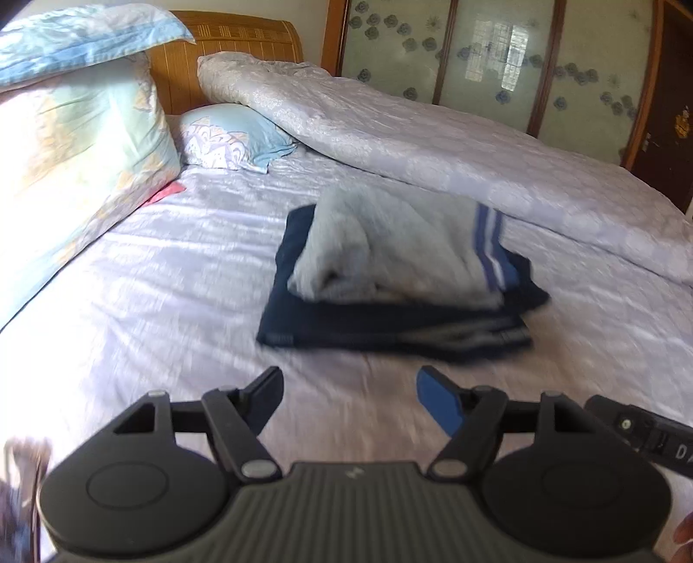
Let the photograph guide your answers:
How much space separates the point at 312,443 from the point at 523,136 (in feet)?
4.58

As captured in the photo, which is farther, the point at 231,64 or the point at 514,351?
the point at 231,64

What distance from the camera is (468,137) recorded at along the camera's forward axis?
918 mm

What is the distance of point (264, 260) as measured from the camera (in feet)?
1.46

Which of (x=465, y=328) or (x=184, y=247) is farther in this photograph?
(x=184, y=247)

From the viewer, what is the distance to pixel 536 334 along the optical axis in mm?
398

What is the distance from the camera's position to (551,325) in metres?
0.41

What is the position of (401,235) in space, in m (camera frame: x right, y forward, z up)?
(0.053, 0.360, 0.071)

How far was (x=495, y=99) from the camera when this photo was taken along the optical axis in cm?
158.7

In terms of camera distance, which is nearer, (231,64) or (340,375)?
(340,375)

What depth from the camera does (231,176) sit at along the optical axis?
25.72 inches

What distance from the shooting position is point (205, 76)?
78.8 centimetres

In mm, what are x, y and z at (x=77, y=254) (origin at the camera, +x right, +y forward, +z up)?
(-470, 397, 74)

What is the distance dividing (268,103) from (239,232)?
1.623 ft

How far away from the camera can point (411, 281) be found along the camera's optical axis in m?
0.34

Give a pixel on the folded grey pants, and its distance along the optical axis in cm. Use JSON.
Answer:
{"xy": [390, 256], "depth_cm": 34.6}

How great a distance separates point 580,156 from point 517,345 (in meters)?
1.25

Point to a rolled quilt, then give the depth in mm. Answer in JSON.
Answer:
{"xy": [433, 143], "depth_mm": 783}

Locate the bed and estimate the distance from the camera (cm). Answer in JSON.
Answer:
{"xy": [152, 312], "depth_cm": 34.4}

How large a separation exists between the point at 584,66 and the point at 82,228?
7.793 feet

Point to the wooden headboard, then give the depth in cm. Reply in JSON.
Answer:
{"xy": [240, 34], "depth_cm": 89.4}
